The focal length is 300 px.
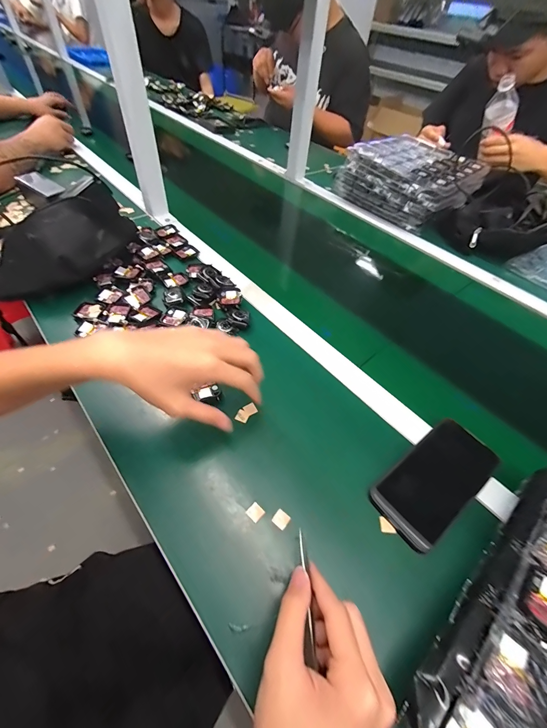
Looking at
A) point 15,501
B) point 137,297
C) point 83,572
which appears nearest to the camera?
point 83,572

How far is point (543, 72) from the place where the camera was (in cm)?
81.8

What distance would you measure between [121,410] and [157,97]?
4.861ft

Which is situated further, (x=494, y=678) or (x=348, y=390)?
(x=348, y=390)

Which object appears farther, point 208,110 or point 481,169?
point 208,110

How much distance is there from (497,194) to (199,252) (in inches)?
28.77

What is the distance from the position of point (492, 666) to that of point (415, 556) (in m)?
0.102

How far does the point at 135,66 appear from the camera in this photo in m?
0.500

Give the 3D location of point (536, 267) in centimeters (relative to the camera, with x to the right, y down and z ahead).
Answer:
(60.4, -22.1, 69.2)

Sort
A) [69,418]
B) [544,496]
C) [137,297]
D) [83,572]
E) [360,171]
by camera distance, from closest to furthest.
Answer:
[544,496]
[83,572]
[137,297]
[360,171]
[69,418]

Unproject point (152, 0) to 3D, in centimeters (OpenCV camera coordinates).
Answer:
(-59.3, -177.6, 147.1)

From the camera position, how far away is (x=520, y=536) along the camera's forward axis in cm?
28.6

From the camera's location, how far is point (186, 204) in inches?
29.48

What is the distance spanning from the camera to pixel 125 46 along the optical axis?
18.70 inches

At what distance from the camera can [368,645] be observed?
0.741ft

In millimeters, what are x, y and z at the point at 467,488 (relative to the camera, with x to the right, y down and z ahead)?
(220, 141, 342)

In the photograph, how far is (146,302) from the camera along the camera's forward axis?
50.3cm

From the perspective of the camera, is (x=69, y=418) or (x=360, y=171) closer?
(x=360, y=171)

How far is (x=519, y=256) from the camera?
2.313 ft

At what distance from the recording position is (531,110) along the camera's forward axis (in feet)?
2.859

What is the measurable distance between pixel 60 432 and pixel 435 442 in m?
1.249

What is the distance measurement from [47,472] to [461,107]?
1850mm

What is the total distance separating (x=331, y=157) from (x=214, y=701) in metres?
1.285
